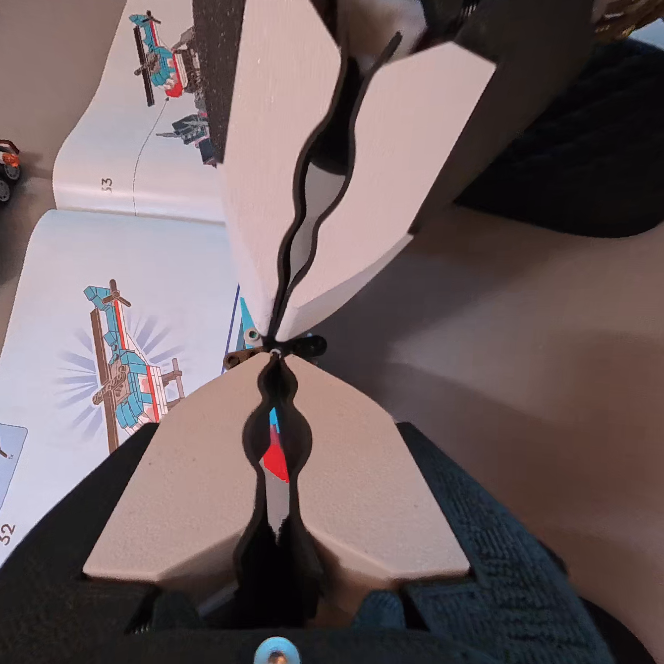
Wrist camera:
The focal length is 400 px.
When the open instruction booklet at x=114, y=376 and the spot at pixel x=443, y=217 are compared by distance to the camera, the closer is the open instruction booklet at x=114, y=376.
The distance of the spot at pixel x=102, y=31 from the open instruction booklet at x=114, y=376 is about 25.8 cm.
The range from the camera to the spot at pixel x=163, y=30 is 29.7 cm.
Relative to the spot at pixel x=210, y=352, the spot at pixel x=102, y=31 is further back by 9.2 cm.
